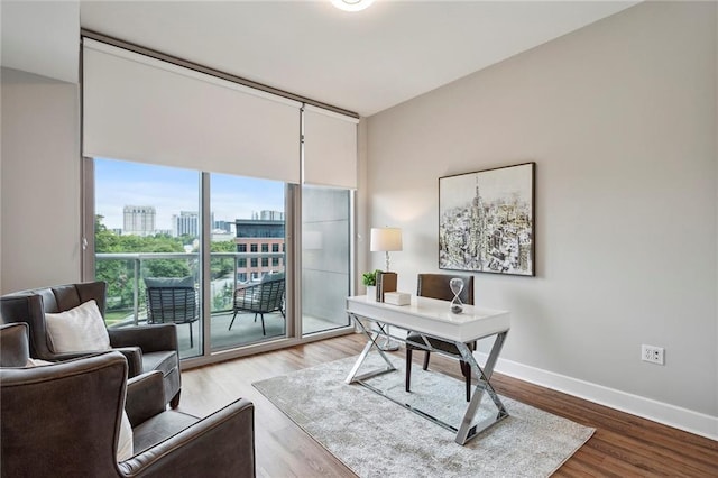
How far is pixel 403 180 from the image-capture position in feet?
14.2

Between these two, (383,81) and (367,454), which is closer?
(367,454)

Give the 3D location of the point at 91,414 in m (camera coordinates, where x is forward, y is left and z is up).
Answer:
(0.88, 0.65, -0.43)

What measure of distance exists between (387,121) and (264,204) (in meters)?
1.86

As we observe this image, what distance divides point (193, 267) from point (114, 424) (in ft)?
9.11

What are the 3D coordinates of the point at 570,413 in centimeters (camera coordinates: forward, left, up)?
(255, -148, -122)

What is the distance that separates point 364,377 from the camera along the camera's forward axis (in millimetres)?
3135

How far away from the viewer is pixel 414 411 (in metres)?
2.54

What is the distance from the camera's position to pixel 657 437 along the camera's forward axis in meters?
2.25

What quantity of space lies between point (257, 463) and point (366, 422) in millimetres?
735

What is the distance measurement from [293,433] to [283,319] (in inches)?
77.1

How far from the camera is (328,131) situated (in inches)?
173

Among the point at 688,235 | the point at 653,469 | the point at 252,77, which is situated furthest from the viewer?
the point at 252,77

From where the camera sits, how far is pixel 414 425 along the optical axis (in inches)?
93.0

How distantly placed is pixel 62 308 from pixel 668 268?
3.96m

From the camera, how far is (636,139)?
2.56 meters

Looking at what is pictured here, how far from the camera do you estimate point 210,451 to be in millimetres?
1242

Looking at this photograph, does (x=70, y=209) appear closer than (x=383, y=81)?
Yes

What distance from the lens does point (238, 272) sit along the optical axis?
382 cm

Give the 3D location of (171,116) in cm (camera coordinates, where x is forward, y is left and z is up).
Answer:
(324, 168, 110)

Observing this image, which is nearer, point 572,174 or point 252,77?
point 572,174

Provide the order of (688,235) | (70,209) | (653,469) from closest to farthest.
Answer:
(653,469), (688,235), (70,209)

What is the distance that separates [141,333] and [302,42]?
8.32ft
